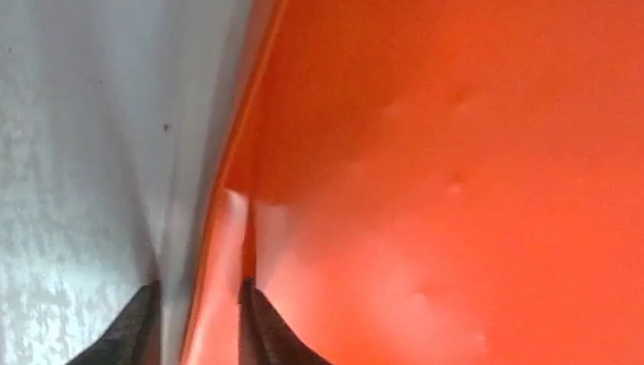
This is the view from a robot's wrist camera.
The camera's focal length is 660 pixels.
Which is closer to where the photo was taken from, the spot at 365,104 or the lid seen at 531,167? the spot at 365,104
I'd like the distance from the camera to the spot at 380,260. Answer in cm. No need to be exact. Say it as you would aloud. sixteen centimetres
What's the difference between how far the spot at 466,327 is and how far the spot at 77,135 is from the camera? Answer in cm. No need to be exact. Say it as you would aloud. six centimetres
